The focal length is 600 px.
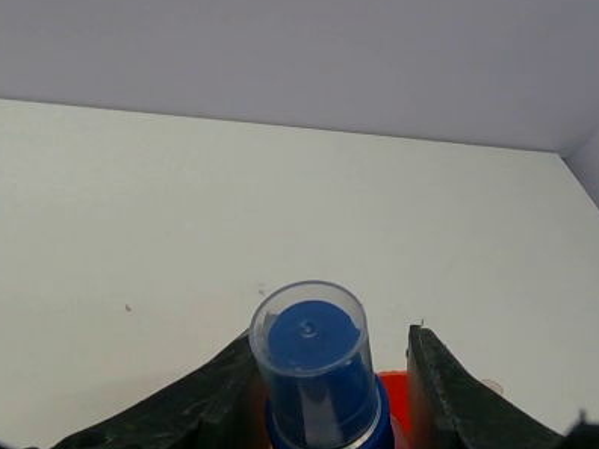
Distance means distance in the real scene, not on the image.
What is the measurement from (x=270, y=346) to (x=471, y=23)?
0.440 meters

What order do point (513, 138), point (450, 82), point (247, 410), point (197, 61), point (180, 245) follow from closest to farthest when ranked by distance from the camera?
point (247, 410) → point (180, 245) → point (197, 61) → point (450, 82) → point (513, 138)

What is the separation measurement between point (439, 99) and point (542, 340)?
9.22 inches

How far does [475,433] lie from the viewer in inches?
2.97

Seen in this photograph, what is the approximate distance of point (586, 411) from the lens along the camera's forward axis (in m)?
0.449

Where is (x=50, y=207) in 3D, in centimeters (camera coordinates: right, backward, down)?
(-13.2, -33.5, -0.8)

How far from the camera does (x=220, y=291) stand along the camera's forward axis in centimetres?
35.3

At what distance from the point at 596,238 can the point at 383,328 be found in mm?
408

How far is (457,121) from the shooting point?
58.4 centimetres

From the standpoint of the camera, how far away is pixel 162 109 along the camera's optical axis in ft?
1.380

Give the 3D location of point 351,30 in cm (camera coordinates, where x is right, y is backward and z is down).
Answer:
(3.7, -42.6, -13.5)

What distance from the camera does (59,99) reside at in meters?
0.382

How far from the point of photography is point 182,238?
1.198ft

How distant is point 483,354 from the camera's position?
0.433 meters

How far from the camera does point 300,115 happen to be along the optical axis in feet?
1.586

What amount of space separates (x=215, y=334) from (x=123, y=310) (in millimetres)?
50

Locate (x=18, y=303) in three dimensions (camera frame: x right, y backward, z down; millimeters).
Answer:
(-131, -292, 38)

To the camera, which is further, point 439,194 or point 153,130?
point 439,194

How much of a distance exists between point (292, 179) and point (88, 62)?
0.158 metres

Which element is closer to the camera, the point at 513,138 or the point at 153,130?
the point at 153,130

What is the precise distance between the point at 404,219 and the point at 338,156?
0.253 feet

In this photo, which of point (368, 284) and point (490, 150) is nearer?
point (368, 284)

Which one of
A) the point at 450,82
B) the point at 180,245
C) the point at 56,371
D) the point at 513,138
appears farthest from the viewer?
the point at 513,138
